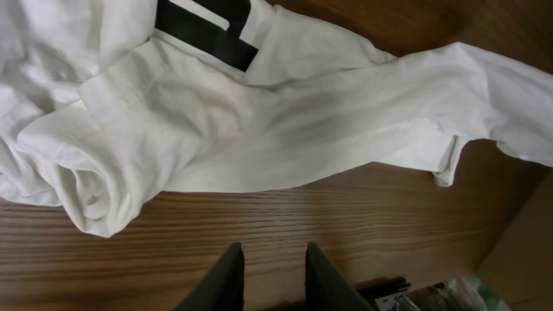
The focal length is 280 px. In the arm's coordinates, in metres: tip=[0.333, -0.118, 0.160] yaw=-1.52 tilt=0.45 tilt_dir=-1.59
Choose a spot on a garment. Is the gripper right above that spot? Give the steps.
Garment: at (175, 95)
Going straight down, the gripper lands at: (195, 126)
Gap right in the image ≈ -0.009 m
Gap up in the image ≈ 0.020 m
Image right, in the arm's axes = (cos(yaw), sin(yaw)) = (cos(-1.52), sin(-1.52)) = (0.051, -0.999)
Image up, in the arm's axes = (-sin(yaw), cos(yaw)) = (0.999, 0.051)
Move = gap right * image right + gap up * image up = -0.009 * (0.051, -0.999) + 0.020 * (0.999, 0.051) = (0.020, 0.010) m
Goal = tip + move = (0.333, -0.118) + (0.020, 0.010) = (0.353, -0.108) m
Length of the move = sqrt(0.020^2 + 0.010^2) = 0.022 m
Lined up (within 0.02 m)? 0.022 >= 0.02, so no
